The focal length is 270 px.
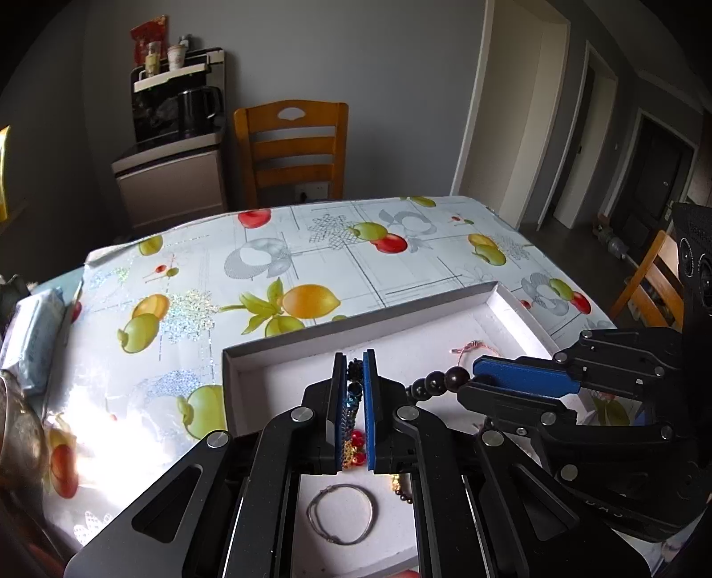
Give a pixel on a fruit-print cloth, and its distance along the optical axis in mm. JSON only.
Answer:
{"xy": [312, 249], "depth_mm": 365}

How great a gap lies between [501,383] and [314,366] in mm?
160

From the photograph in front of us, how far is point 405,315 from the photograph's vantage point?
0.259m

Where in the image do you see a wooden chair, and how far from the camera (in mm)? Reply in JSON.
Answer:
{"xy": [292, 147], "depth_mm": 901}

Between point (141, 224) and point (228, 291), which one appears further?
point (141, 224)

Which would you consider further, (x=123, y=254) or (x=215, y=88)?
(x=215, y=88)

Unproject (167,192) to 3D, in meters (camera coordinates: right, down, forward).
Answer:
(-0.636, -0.340, 0.714)

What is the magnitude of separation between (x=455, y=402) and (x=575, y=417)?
146 millimetres

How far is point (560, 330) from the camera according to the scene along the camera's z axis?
0.958 ft

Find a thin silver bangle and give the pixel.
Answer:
(341, 516)

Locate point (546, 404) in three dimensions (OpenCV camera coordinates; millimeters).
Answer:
(83, 49, 92)

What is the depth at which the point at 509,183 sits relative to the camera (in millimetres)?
1993

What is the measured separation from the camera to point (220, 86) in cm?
75.9

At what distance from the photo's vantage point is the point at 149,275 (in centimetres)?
30.0

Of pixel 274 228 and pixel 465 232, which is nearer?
pixel 274 228

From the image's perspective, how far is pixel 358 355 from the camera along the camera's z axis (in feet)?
0.815

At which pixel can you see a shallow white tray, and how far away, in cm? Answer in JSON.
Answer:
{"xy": [512, 307], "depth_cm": 27.6}

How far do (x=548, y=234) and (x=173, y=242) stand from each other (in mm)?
2977

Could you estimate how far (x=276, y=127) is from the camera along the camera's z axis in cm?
83.4

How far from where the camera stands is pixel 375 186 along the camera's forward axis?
143.3 cm

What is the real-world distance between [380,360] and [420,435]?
17.8cm
